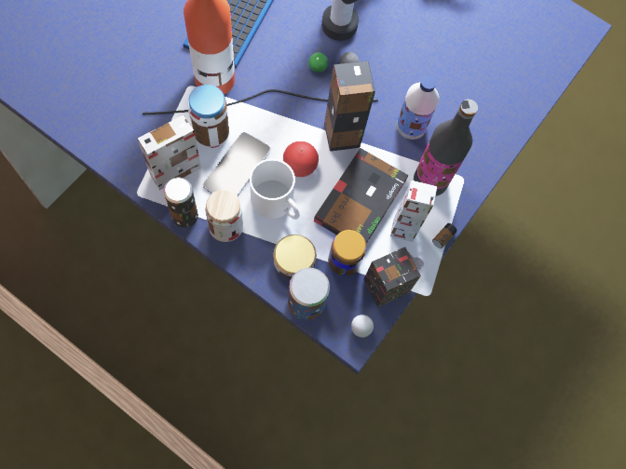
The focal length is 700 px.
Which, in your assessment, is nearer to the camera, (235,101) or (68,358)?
(68,358)

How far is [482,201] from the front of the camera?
1.487 metres

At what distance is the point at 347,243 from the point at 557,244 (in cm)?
138.1

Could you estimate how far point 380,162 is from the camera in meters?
1.470

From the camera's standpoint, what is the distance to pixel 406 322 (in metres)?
2.325

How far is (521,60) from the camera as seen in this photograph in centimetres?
162.0

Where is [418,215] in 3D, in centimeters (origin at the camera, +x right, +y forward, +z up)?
(19.8, 131.6, 3.6)

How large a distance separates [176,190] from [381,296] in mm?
433

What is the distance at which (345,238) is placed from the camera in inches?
52.45

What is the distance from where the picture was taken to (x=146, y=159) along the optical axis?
1355 mm

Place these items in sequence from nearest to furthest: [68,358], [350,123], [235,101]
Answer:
1. [68,358]
2. [350,123]
3. [235,101]

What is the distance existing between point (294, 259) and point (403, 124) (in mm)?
381

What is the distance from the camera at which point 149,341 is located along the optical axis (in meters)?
2.250

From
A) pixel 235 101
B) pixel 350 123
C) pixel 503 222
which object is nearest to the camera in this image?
pixel 350 123

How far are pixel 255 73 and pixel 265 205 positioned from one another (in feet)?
1.155

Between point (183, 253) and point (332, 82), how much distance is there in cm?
116.2

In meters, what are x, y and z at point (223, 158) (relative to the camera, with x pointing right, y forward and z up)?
(-0.188, 1.473, 0.159)

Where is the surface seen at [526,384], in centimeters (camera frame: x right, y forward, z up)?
(69.4, 227.8, -48.8)

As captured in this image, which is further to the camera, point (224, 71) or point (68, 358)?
point (224, 71)

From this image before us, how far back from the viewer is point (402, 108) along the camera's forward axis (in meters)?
1.467

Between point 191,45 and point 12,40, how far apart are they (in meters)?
0.457

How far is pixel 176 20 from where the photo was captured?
159.7cm

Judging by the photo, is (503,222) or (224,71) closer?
(224,71)
